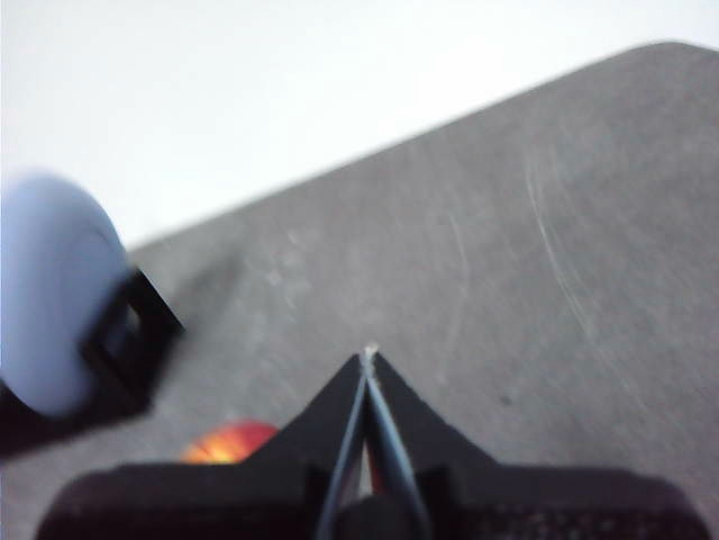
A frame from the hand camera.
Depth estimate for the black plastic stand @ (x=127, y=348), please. The black plastic stand @ (x=127, y=348) sits about 0.451 meters away.
